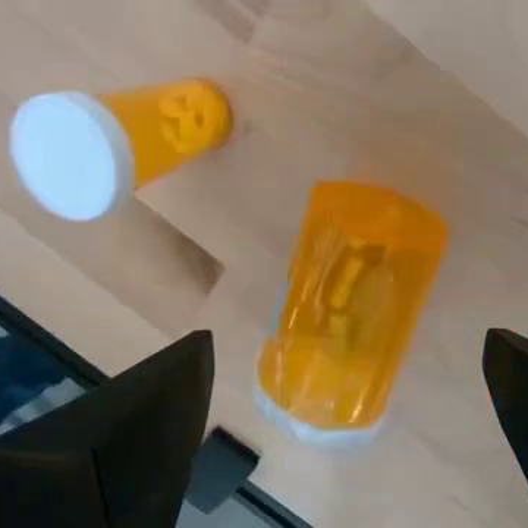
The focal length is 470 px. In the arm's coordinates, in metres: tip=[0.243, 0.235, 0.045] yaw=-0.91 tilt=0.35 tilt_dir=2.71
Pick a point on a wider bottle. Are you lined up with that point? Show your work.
Wider bottle: at (351, 310)
Going straight down, the gripper lands at: (362, 305)
Gap right in the image ≈ -0.003 m
Gap up in the image ≈ -0.002 m
Image right, in the arm's axes = (cos(yaw), sin(yaw)) = (cos(-0.91), sin(-0.91)) = (0.614, -0.790)
Image up, in the arm's axes = (-sin(yaw), cos(yaw)) = (0.790, 0.614)
Move = gap right * image right + gap up * image up = -0.003 * (0.614, -0.790) + (-0.002) * (0.790, 0.614) = (-0.003, 0.001) m
Goal = tip + move = (0.243, 0.235) + (-0.003, 0.001) = (0.240, 0.236) m
Length of the move = sqrt((-0.003)^2 + 0.001^2) = 0.003 m
Lined up (within 0.02 m)? 0.003 < 0.02, so yes
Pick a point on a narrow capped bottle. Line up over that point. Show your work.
Narrow capped bottle: at (110, 140)
Going straight down, the gripper lands at: (362, 305)
Gap right in the image ≈ -0.048 m
Gap up in the image ≈ 0.046 m
Image right, in the arm's axes = (cos(yaw), sin(yaw)) = (cos(-0.91), sin(-0.91)) = (0.614, -0.790)
Image up, in the arm's axes = (-sin(yaw), cos(yaw)) = (0.790, 0.614)
Move = gap right * image right + gap up * image up = -0.048 * (0.614, -0.790) + 0.046 * (0.790, 0.614) = (0.007, 0.066) m
Goal = tip + move = (0.243, 0.235) + (0.007, 0.066) = (0.250, 0.301) m
Length of the move = sqrt(0.007^2 + 0.066^2) = 0.066 m
Lined up to begin with (within 0.02 m)? 0.066 >= 0.02, so no
